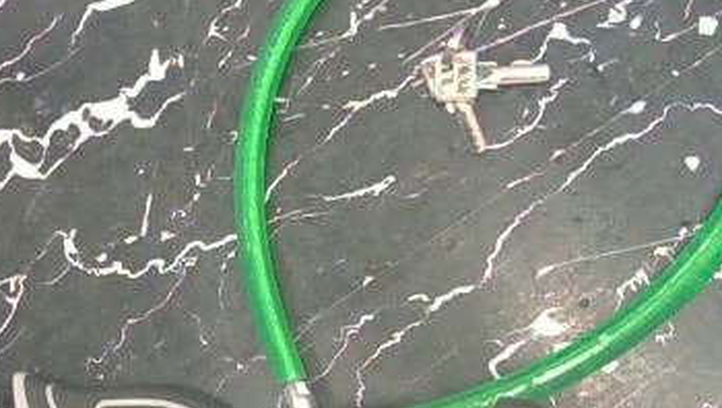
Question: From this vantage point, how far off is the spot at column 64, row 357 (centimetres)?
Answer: About 35.3 centimeters

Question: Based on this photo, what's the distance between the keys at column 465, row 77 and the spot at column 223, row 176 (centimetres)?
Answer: About 10.0 centimeters

